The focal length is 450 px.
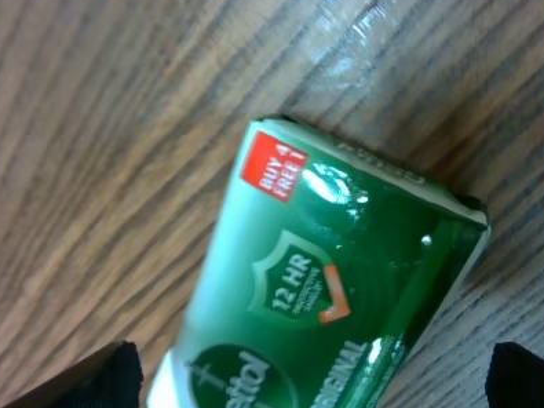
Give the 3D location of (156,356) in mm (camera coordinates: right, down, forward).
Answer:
(-38, 50, 149)

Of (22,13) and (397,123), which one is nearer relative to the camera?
(397,123)

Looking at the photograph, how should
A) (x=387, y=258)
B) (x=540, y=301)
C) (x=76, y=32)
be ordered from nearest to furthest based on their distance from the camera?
(x=387, y=258) → (x=540, y=301) → (x=76, y=32)

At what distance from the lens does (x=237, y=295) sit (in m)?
0.10

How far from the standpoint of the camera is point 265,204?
0.302 feet

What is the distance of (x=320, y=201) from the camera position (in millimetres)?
88

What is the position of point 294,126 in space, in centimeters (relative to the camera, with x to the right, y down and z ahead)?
(0.5, -1.8, 10.1)

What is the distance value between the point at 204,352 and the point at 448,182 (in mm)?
71

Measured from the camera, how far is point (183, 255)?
13.7 centimetres

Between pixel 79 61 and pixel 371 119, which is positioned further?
pixel 79 61

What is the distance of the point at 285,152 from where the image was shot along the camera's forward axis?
89mm

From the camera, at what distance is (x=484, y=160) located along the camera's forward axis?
10.4 centimetres

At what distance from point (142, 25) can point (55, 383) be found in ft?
0.30

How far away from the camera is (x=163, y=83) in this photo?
12.6cm

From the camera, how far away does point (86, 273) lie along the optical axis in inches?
5.91

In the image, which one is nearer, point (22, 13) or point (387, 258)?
point (387, 258)

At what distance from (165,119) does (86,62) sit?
1.14 inches

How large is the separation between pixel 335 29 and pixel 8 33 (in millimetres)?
98

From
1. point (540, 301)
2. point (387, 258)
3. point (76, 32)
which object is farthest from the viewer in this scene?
point (76, 32)

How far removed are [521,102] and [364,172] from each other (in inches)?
1.79

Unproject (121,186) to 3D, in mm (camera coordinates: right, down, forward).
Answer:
(-45, -5, 138)

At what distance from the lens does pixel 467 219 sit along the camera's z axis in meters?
0.08
